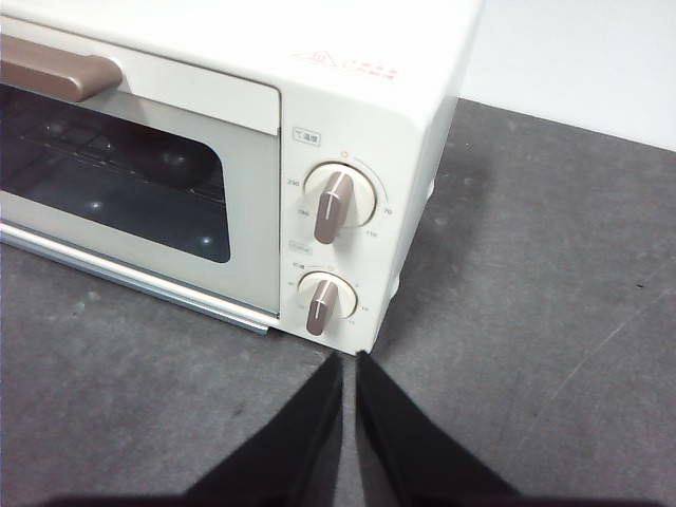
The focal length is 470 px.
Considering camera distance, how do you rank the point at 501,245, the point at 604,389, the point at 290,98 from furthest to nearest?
the point at 501,245 → the point at 604,389 → the point at 290,98

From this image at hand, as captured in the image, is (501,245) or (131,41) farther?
(501,245)

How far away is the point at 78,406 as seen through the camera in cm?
29.9

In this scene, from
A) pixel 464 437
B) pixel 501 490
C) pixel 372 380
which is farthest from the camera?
pixel 464 437

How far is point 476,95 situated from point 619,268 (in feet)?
1.066

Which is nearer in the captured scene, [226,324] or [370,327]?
[370,327]

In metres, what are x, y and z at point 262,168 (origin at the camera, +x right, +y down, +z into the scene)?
(-0.042, -0.042, 0.237)

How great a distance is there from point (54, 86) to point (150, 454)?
8.13 inches

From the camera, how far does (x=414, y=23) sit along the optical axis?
0.264 meters

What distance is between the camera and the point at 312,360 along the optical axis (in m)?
0.341

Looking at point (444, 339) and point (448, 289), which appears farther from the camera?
point (448, 289)

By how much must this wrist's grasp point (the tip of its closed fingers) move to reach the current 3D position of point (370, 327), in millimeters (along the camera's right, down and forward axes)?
(14, 17, 168)

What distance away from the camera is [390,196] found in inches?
8.69

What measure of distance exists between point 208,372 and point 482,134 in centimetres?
44.8

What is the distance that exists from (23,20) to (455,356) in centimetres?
32.8

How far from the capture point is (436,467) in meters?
0.071

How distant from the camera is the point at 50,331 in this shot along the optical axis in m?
0.334

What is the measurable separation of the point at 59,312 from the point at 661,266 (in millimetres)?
520

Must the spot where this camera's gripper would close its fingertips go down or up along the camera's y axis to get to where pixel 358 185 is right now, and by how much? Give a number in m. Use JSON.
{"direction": "up", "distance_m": 0.061}

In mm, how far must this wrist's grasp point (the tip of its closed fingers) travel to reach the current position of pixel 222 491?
60

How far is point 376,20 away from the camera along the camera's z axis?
25.9 centimetres

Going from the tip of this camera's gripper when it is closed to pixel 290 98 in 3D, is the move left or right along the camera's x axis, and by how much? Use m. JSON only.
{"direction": "left", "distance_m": 0.025}

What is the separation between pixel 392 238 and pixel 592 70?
0.503m

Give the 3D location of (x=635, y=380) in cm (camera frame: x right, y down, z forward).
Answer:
(21.6, 9.6, 35.7)

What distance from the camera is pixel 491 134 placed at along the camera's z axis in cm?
60.5

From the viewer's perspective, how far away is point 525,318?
0.391 m

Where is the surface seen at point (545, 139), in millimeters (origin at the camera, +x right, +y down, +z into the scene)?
(253, -143, 608)
